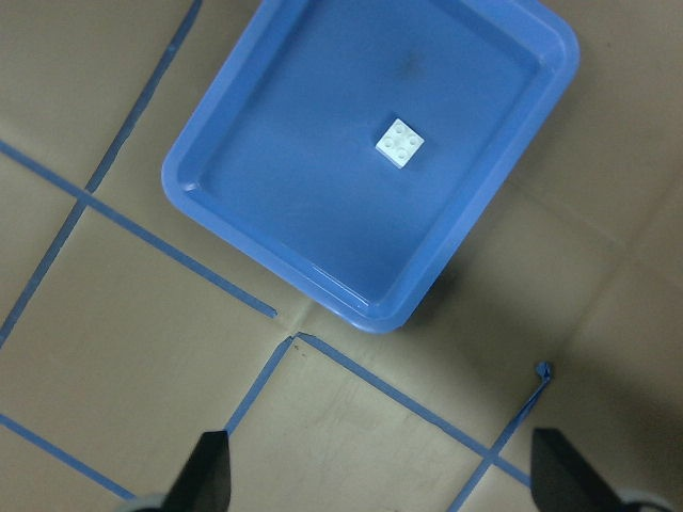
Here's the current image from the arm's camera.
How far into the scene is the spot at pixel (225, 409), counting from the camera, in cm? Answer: 49.7 cm.
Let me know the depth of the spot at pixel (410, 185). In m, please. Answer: 0.479 m.
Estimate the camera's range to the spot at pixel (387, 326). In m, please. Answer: 0.468 m.
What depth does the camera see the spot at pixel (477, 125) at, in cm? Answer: 47.4 cm.
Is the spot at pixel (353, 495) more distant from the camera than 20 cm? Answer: Yes.
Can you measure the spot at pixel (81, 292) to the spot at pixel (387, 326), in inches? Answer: 12.0 in.
